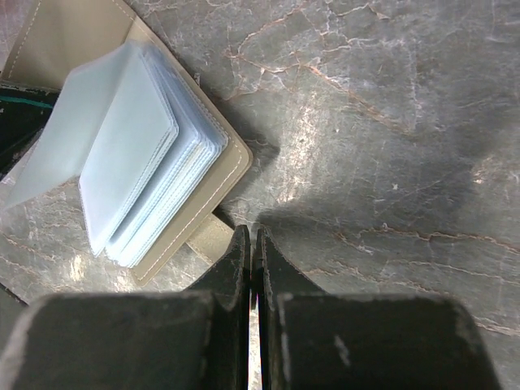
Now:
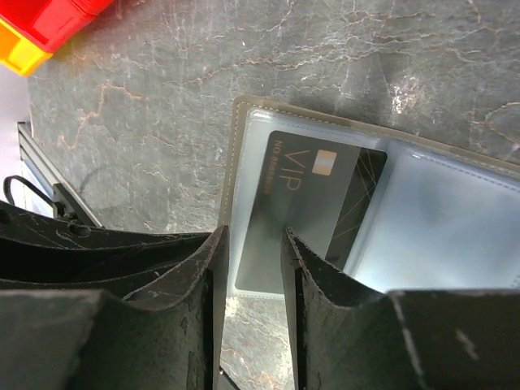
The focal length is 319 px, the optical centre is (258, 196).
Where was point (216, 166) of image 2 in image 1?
hidden
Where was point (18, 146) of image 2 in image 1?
out of view
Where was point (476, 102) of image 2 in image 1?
[229, 39]
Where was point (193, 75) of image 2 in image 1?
hidden
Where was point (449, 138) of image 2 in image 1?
[220, 75]
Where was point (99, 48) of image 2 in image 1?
out of view
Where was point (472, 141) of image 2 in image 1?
[235, 74]
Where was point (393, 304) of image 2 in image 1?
on the gripper
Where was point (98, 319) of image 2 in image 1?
on the gripper
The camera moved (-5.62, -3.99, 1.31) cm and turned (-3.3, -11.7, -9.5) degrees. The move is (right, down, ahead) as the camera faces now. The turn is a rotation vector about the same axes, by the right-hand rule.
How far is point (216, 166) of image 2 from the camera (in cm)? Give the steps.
Same point in image 1: hidden, so can't triangulate
Depth by eye ≈ 23.0 cm
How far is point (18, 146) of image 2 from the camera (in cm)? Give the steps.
Same point in image 1: out of view, so can't triangulate
Depth by eye ≈ 61.7 cm
